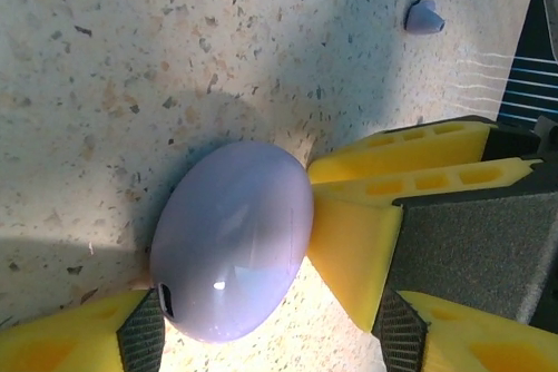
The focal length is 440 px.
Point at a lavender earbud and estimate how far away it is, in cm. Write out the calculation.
Location: (423, 17)
Edge pixels: (405, 17), (440, 17)
Size in pixels = 440 − 405 = 35 px
True size ≈ 1.5 cm
Distance = focal length × true size ÷ size in pixels = 440 × 1.5 ÷ 35 = 18.9 cm
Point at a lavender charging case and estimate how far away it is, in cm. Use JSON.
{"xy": [232, 238], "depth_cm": 8.9}
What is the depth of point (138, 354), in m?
0.080
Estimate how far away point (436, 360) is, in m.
0.067
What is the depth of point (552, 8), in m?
0.134
